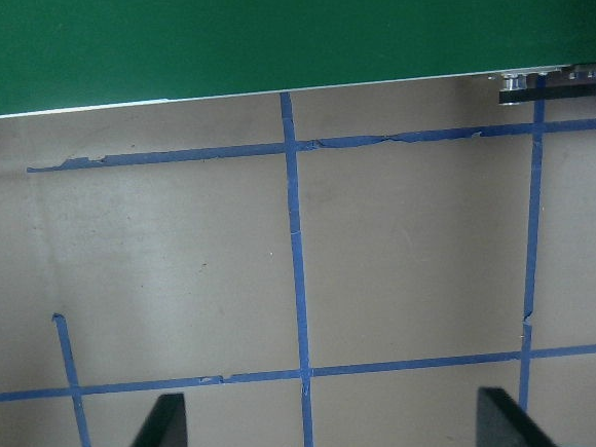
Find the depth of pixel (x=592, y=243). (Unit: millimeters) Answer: 487
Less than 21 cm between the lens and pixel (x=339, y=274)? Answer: no
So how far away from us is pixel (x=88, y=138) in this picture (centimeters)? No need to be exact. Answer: 44
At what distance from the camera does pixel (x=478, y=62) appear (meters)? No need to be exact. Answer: 0.37
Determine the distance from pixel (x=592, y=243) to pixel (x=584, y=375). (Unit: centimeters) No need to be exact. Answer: 15
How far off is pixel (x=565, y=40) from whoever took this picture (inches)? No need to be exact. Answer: 15
